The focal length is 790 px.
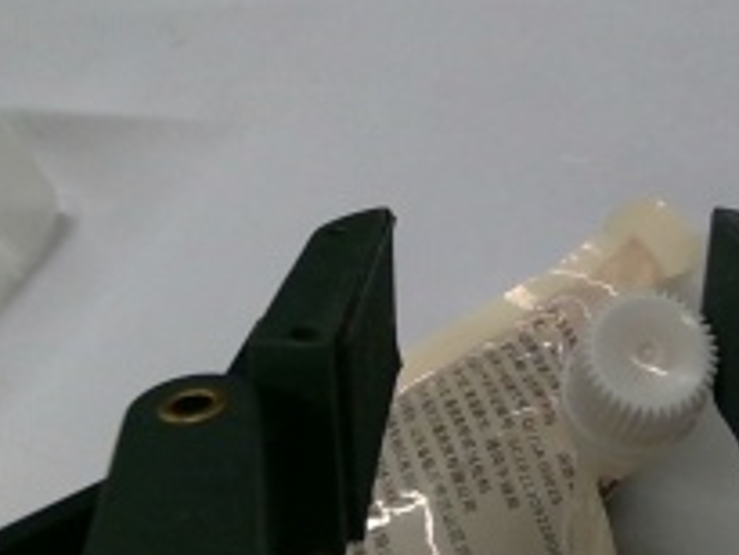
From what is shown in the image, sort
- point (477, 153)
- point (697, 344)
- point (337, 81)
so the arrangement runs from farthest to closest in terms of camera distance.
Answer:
point (337, 81) > point (477, 153) > point (697, 344)

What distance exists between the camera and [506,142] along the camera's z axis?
8.90 inches

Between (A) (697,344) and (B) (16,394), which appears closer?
(A) (697,344)

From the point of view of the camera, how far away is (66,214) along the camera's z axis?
0.979ft

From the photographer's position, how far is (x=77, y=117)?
1.143ft

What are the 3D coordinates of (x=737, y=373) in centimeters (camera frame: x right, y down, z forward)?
(4.4, 1.2, 9.0)

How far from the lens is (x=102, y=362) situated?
237 mm

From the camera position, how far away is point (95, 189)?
0.997ft

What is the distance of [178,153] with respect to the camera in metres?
0.297

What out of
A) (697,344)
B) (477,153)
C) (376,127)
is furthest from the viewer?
(376,127)

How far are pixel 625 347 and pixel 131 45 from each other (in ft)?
1.104

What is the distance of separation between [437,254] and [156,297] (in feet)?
0.297

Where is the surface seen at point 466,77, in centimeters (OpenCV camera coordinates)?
(3.2, -6.6, 25.4)

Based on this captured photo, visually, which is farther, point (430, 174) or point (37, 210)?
point (37, 210)

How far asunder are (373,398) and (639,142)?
0.483ft

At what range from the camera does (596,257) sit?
177 mm

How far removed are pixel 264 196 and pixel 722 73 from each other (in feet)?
0.474

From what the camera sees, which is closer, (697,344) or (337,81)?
(697,344)

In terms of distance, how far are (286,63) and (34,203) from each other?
0.339 feet

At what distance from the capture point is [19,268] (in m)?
0.277

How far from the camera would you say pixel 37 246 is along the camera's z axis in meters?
0.281

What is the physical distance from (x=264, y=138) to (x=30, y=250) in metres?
0.085

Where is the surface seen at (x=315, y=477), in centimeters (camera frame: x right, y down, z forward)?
(-0.5, 1.9, 7.8)
